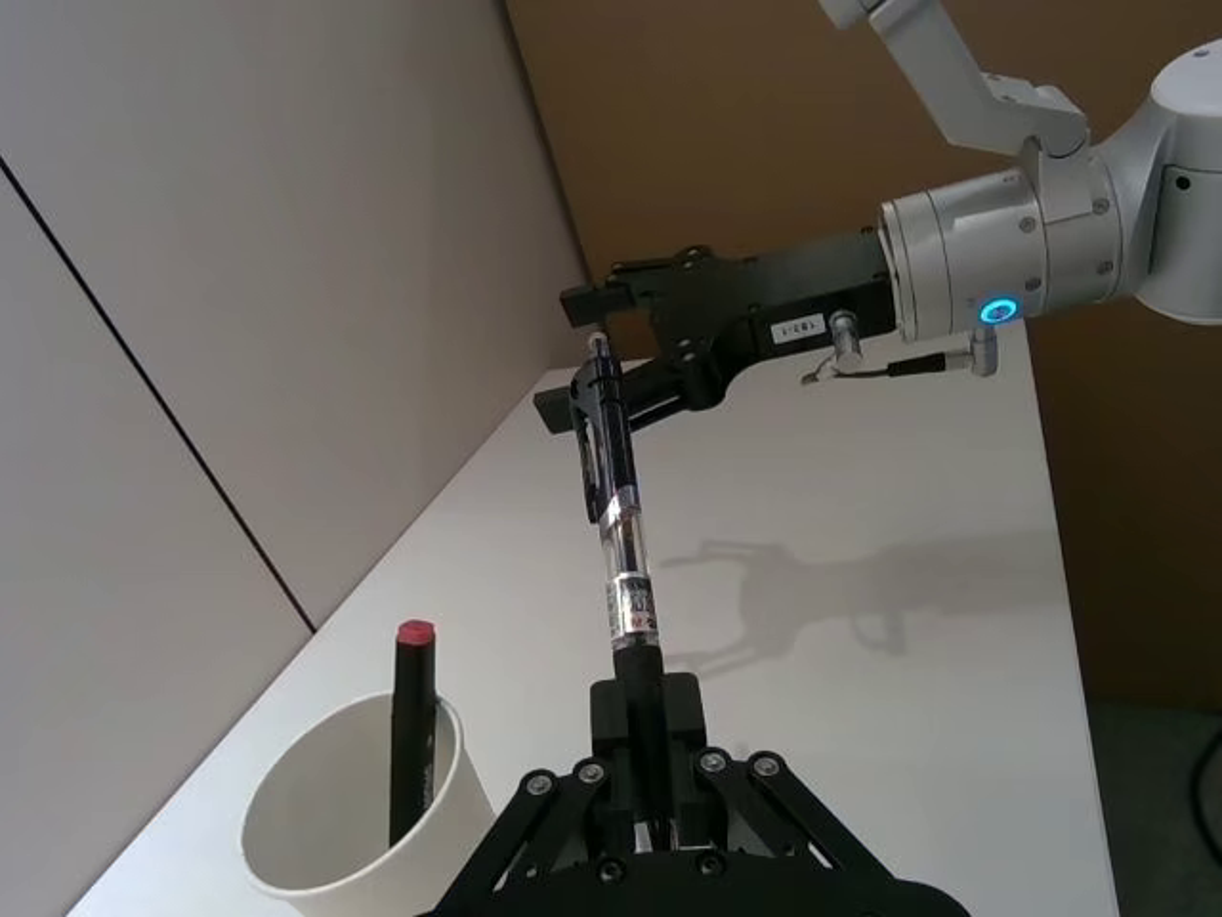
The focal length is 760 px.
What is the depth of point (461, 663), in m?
0.50
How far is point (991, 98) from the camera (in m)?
0.25
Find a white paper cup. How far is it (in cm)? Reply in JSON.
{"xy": [319, 854], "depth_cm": 31.2}
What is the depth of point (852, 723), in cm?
38.0
